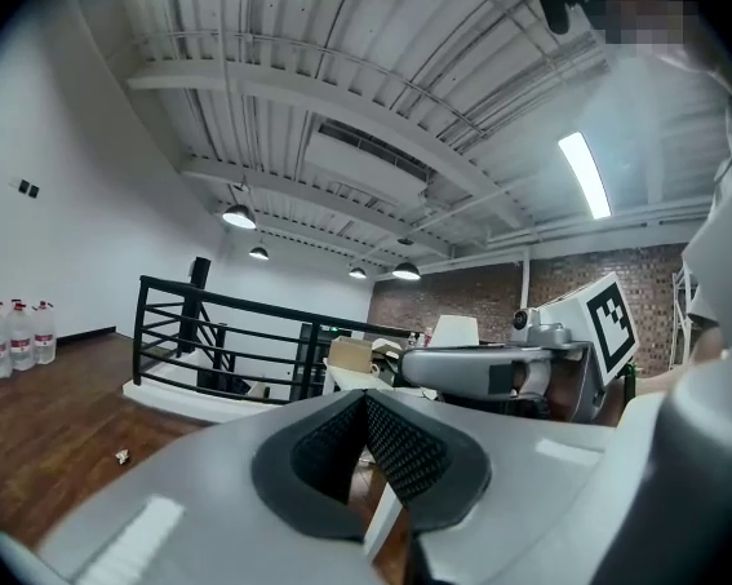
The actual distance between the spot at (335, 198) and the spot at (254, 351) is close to 17 ft.
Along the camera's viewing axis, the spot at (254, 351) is 19 ft out.
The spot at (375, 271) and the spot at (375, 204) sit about 12 ft from each other.
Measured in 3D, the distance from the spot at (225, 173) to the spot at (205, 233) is 8 ft.
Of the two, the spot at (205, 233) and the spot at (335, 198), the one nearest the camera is the spot at (335, 198).
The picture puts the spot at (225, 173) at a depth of 8 ft.
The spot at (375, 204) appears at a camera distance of 11 ft.
